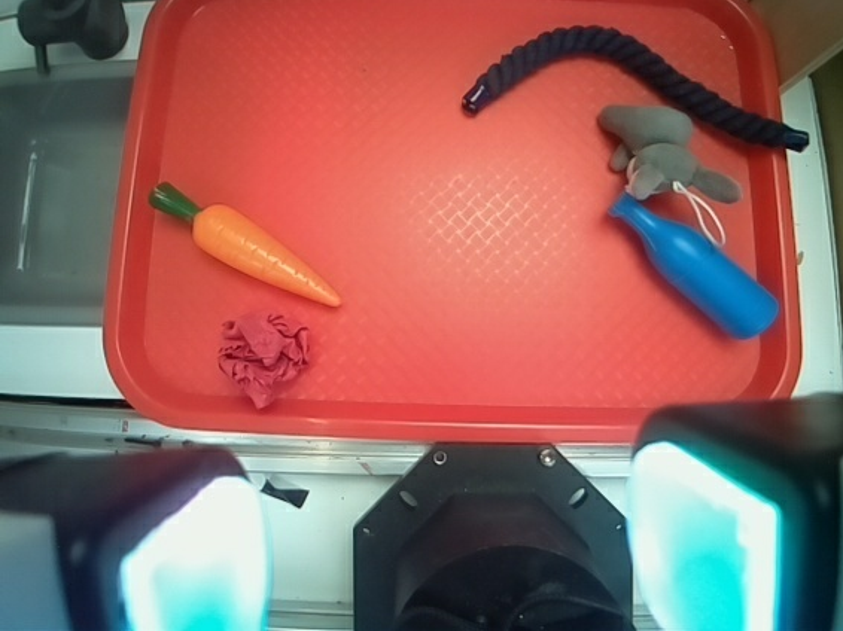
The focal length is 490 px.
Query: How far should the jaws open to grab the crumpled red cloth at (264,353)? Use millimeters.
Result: Around 48 mm across.
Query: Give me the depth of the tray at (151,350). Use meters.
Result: I'd estimate 0.291 m.
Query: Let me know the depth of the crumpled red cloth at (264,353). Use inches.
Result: Somewhere near 10.6 in.
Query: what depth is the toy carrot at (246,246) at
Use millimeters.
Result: About 282 mm.
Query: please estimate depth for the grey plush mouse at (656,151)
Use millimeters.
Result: 273 mm.
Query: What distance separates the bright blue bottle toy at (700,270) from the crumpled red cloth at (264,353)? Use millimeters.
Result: About 249 mm apart.
